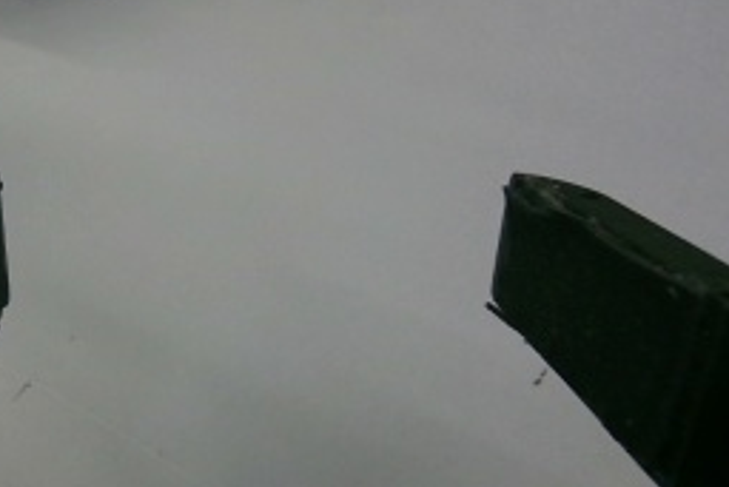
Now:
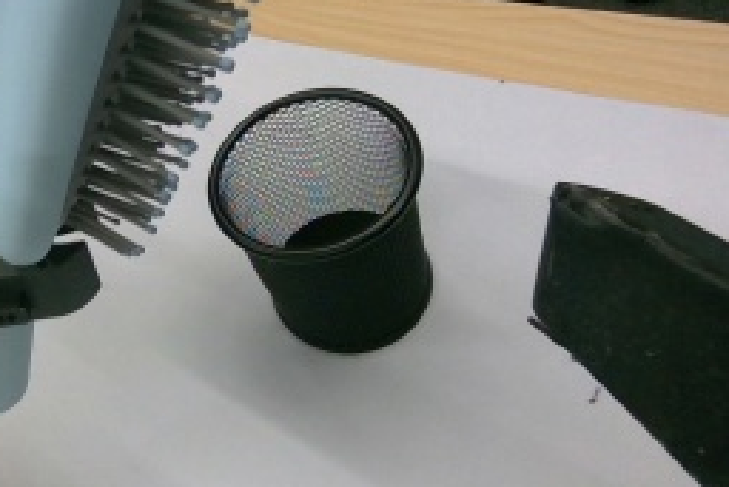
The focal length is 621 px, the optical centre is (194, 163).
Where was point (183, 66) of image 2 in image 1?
out of view
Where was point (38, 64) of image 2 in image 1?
out of view
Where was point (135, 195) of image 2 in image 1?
out of view
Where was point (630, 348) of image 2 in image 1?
on the gripper
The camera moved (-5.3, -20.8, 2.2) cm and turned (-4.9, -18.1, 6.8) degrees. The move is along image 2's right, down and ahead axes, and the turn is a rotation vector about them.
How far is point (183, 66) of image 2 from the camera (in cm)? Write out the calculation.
In image 1: out of view, so can't triangulate
Estimated depth ≈ 11.9 cm
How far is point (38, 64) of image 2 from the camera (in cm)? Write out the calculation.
In image 1: out of view, so can't triangulate
Estimated depth ≈ 10.5 cm
